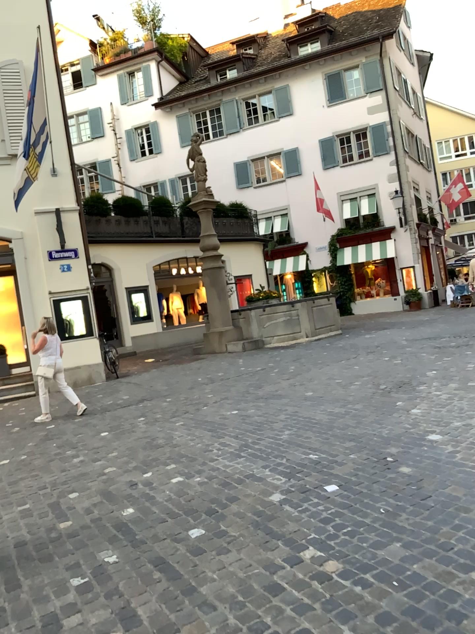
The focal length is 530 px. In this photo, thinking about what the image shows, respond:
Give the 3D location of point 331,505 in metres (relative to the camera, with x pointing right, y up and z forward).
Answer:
(0.58, -1.19, 3.21)

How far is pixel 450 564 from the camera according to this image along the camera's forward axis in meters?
2.43

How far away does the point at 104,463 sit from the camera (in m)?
4.72

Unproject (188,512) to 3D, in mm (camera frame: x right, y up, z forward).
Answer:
(-312, -1306, 3398)

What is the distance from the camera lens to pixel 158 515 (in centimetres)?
342

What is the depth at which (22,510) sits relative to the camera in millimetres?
3850

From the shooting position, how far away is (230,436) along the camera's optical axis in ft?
16.2

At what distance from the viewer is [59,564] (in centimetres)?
295

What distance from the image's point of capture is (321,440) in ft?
14.5

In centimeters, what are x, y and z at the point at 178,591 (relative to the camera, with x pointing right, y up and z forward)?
(-28, -135, 252)

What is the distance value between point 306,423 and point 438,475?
1667 mm

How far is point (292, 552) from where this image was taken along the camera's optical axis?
2.73 m

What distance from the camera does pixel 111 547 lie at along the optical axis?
3.06 metres

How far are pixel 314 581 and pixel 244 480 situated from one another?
1.39 m
